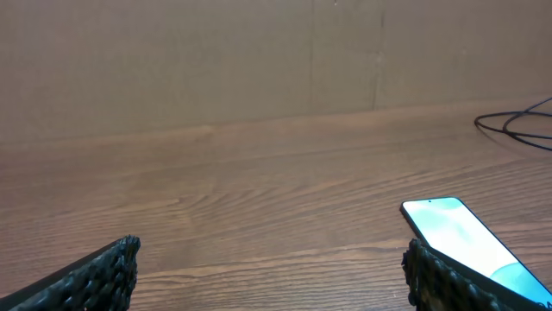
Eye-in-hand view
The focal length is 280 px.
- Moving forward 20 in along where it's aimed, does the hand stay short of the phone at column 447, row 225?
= Nope
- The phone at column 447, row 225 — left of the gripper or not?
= Nope
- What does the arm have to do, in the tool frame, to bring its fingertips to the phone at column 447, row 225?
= 7.5 in to the right, 5.3 in down, 6.9 in forward
